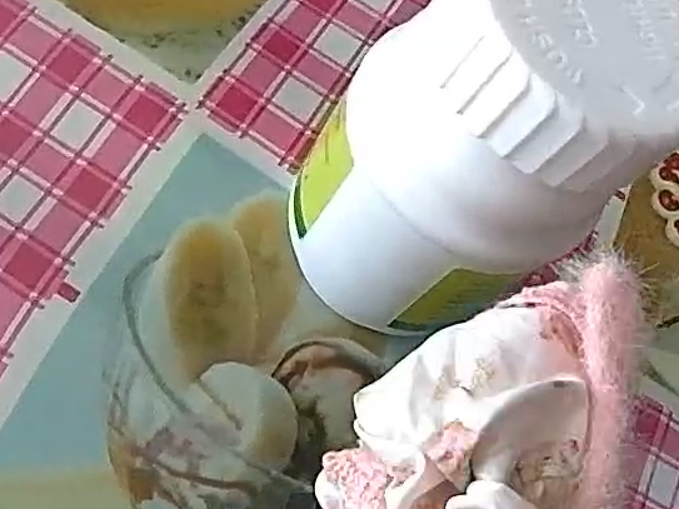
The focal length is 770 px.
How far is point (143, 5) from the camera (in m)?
0.19
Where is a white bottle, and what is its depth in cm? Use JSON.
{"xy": [490, 124], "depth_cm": 11.5}
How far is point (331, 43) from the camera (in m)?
0.22
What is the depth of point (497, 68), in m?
0.11
